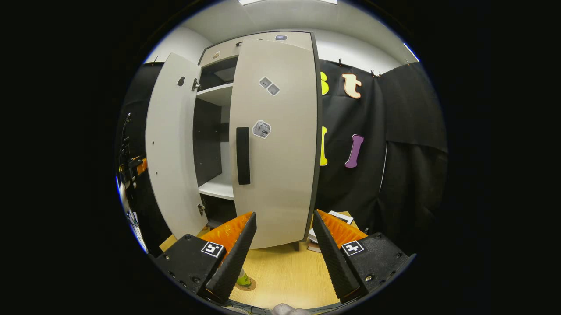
> Give me the range from the camera to the spot at (x=256, y=139). (in meters) Digits only.
0.349
> Give me the range from the camera to the spot at (x=340, y=148). (in meters) Digits only.
0.904
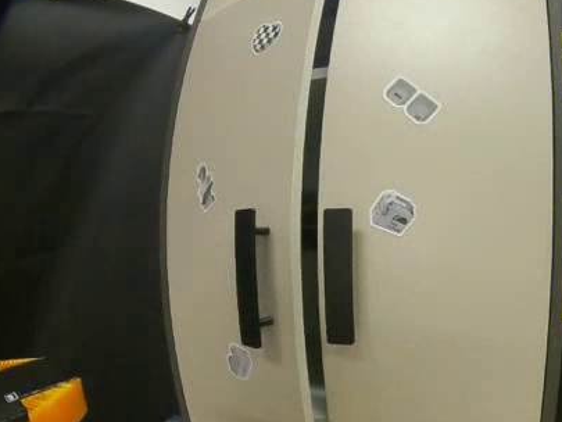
> Give me the range from the camera to the spot at (x=114, y=339). (in meters) Digits only.
0.900
> Give me the range from the camera to the spot at (x=315, y=164). (in meters) Digits only.
0.439
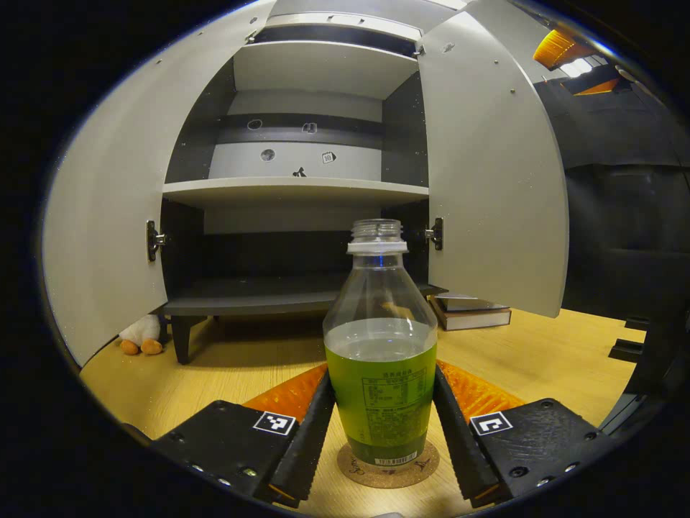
> Give me the range from the camera to the spot at (x=244, y=162). (in meters) Digits only.
0.510
> Give me the range from the camera to the spot at (x=335, y=287). (in meters) Digits only.
0.422
